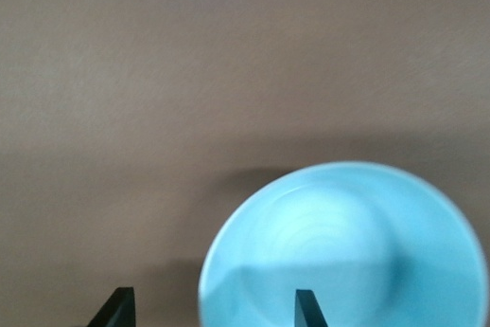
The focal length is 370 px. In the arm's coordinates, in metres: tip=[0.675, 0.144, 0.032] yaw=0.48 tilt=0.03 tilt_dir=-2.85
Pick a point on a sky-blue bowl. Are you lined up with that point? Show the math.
Sky-blue bowl: pixel (345, 274)
Going straight down, the gripper lands at: (217, 304)
Offset right in the image ≈ 0.066 m
Offset up in the image ≈ -0.001 m
Image right, in the arm's axes = (cos(yaw), sin(yaw)) = (cos(0.48), sin(0.48)) = (0.887, 0.462)
Image up, in the arm's axes = (-sin(yaw), cos(yaw)) = (-0.462, 0.887)
Move = offset right × image right + offset up × image up = 0.066 × (0.887, 0.462) + (-0.001) × (-0.462, 0.887) = (0.059, 0.030) m
New position = tip + move = (0.675, 0.144) + (0.059, 0.030) = (0.734, 0.174) m
Distance to move = √(0.059² + 0.030²) = 0.066 m
Lined up (within 0.02 m)? 0.066 ≥ 0.02, so no
